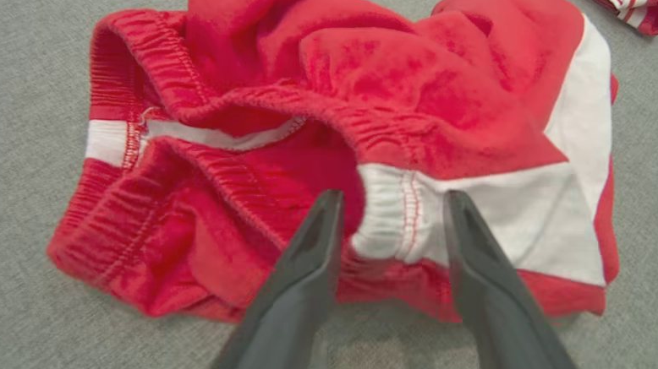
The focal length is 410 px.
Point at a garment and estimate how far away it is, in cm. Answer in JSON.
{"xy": [277, 94], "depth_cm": 12.6}
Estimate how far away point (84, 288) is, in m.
0.138
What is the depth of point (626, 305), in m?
0.185
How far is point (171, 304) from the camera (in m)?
0.137
